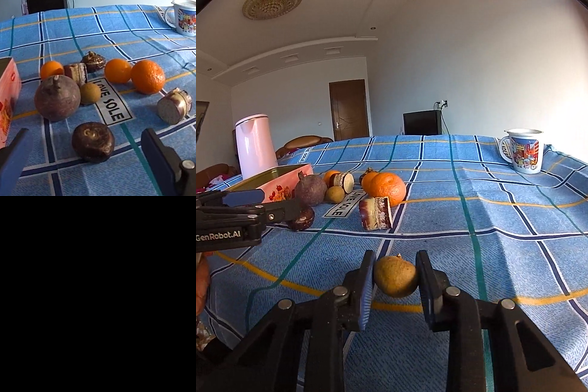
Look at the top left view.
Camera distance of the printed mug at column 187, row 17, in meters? Roughly 0.383 meters.
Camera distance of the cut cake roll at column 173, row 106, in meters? Roughly 0.153 meters.
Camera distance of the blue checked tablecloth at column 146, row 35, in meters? Roughly 0.389 meters.
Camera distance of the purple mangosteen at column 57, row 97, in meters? Roughly 0.161 meters.
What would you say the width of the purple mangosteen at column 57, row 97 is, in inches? Roughly 1.8 inches.
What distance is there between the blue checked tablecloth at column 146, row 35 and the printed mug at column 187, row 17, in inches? Roughly 6.0 inches.
